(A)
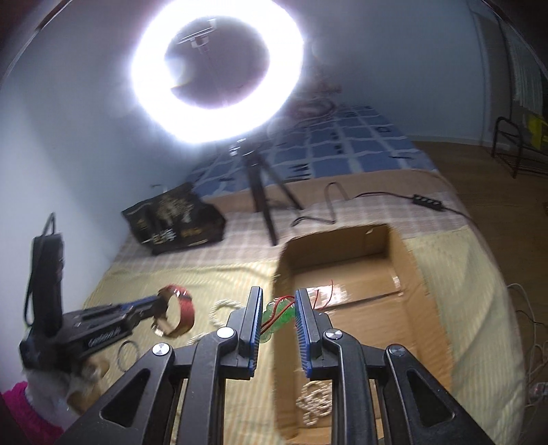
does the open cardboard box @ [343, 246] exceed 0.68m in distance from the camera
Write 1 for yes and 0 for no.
0
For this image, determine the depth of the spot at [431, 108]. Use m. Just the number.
1.049
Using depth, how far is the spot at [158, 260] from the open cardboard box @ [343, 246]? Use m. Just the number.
0.429
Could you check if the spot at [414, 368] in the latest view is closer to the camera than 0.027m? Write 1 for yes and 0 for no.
0
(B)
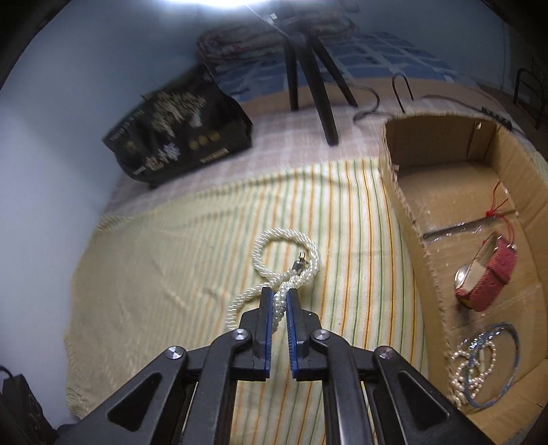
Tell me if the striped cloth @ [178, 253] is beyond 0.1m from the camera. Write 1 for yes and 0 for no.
1
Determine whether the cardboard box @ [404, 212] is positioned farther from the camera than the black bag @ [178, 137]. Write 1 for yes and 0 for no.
0
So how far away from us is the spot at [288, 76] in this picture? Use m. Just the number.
0.248
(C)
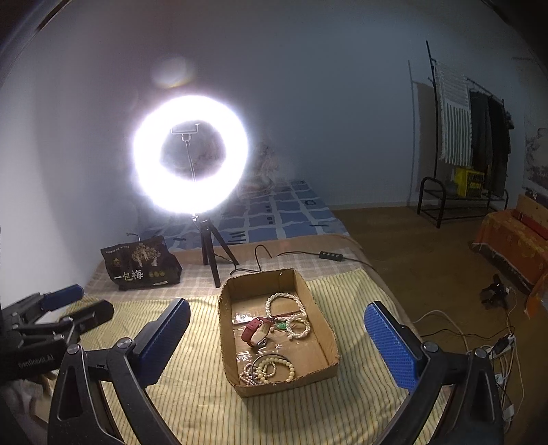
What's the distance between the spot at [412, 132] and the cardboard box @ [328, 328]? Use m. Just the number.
2.095
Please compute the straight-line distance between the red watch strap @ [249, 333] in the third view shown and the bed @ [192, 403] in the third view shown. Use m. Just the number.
0.169
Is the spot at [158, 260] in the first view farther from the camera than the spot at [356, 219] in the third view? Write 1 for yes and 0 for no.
0
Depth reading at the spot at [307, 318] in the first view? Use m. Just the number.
0.091
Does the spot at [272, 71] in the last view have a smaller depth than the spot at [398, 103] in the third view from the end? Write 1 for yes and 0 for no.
0
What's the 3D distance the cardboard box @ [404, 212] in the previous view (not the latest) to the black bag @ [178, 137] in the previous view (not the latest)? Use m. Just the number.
0.307
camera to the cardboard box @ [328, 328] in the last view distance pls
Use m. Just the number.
0.319
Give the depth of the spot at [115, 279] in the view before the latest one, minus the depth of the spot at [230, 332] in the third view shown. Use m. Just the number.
-0.111
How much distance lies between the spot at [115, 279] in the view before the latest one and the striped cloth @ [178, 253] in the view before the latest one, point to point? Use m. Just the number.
0.151
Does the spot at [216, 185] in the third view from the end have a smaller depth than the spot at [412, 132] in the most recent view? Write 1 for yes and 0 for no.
1
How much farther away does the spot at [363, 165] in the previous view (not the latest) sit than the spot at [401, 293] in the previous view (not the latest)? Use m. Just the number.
0.067
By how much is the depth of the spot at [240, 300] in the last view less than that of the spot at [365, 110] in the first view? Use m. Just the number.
0.572
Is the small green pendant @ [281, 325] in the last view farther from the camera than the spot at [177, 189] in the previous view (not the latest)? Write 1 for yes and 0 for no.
1
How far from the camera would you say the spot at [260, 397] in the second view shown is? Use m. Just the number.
0.134
